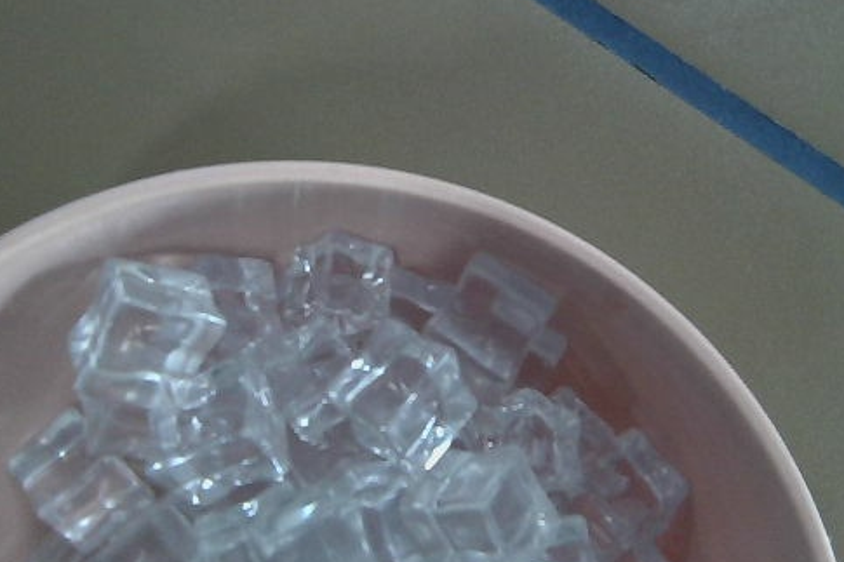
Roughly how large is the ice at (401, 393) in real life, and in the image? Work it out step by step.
Physical size ≈ 2.7 cm
Opposite edges: (356, 358), (455, 435)
Apparent size = √((455 − 356)² + (435 − 358)²) = 125 px
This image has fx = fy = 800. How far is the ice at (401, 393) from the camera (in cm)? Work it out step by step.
Depth = focal length × physical size ÷ apparent size = 800 × 2.7 ÷ 125 = 17.3 cm
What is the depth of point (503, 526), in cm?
16.4
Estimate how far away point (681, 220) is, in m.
0.243
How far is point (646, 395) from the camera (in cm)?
18.3
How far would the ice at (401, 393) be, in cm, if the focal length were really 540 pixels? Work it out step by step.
Depth = focal length × physical size ÷ apparent size = 540 × 2.7 ÷ 125 = 11.7 cm
